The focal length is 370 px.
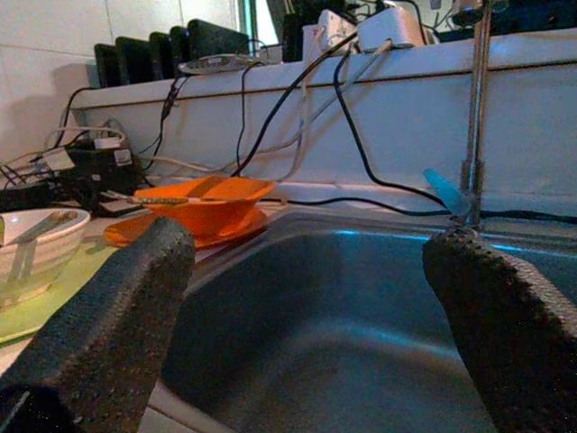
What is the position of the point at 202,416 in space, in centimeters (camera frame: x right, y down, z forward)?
(-5.0, 11.8, 20.8)

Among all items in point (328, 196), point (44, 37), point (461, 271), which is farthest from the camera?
point (44, 37)

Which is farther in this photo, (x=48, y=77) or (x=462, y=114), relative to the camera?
(x=48, y=77)

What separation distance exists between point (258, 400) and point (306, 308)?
5.40 inches

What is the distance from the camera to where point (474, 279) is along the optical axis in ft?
0.261

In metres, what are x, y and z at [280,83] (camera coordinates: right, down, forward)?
(-0.012, -0.208, 0.583)

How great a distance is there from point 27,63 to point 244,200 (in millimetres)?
699

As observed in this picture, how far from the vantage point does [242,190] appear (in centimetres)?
56.9

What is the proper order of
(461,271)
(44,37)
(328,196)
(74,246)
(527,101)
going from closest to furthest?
(461,271) → (74,246) → (527,101) → (328,196) → (44,37)

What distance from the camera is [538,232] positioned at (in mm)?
432

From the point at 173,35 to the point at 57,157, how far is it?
343 millimetres

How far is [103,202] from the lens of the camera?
704mm

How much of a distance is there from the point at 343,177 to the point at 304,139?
0.293ft

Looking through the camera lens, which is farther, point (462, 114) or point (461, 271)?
point (462, 114)

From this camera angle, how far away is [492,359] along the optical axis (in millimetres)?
75

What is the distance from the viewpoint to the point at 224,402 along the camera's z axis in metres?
0.400

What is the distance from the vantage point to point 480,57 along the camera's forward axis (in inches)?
16.04

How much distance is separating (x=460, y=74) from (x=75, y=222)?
48.2 centimetres

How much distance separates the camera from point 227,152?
67.8cm

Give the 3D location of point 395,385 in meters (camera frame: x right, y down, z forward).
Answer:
(0.133, 0.215, 0.446)

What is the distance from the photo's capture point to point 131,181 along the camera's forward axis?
78.1 cm

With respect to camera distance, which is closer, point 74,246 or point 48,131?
point 74,246

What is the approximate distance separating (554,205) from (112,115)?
87.6cm
